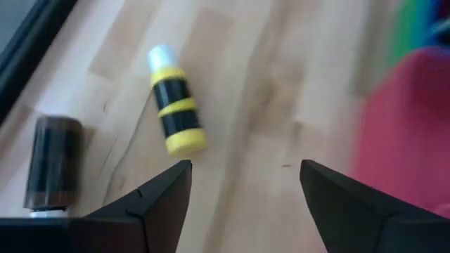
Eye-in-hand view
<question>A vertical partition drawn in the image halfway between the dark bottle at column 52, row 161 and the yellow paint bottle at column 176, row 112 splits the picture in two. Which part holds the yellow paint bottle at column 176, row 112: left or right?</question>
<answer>right</answer>
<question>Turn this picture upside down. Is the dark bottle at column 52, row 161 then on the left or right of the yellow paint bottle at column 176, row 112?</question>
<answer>right</answer>
